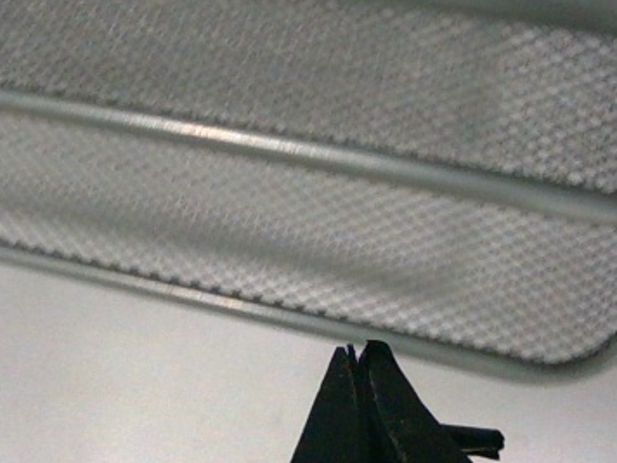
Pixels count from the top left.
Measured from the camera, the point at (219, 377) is 22 cm away.
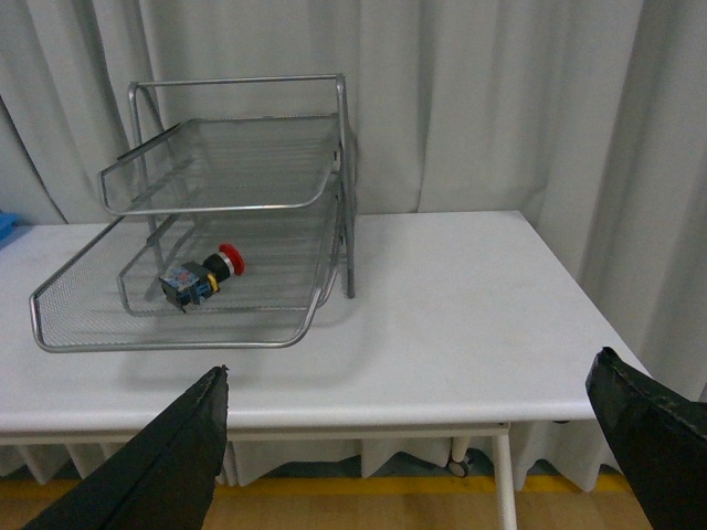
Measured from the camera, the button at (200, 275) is 43 cm away.
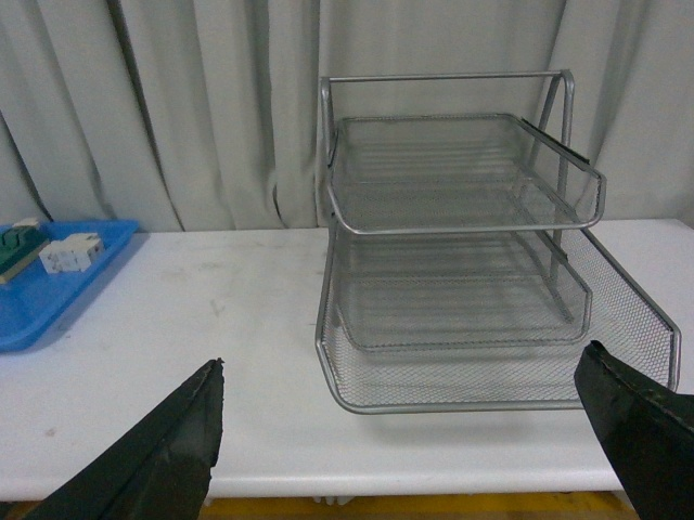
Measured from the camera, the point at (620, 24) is 58 cm away.
